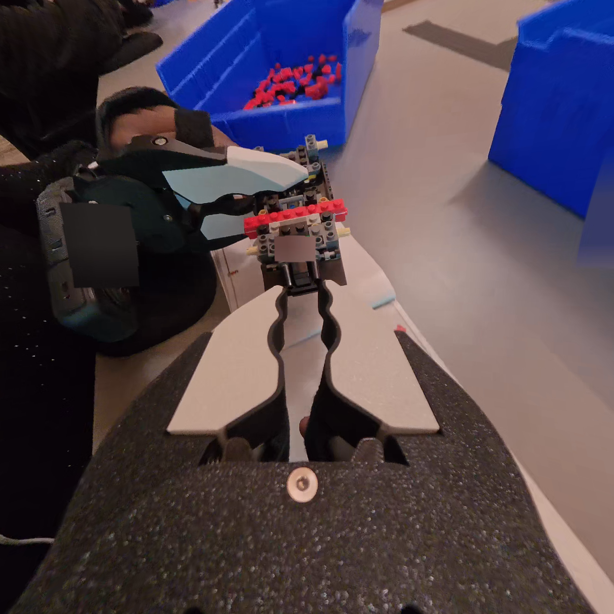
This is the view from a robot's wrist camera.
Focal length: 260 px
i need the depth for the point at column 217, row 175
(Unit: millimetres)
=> About 163 millimetres.
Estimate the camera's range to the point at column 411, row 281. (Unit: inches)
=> Its depth is about 8.4 inches.
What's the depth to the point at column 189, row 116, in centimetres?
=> Approximately 17.1 centimetres.
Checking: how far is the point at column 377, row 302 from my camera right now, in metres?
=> Estimated at 0.201 metres.
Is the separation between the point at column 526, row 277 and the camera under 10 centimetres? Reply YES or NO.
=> NO.
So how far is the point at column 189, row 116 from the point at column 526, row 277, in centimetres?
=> About 26.8 centimetres.
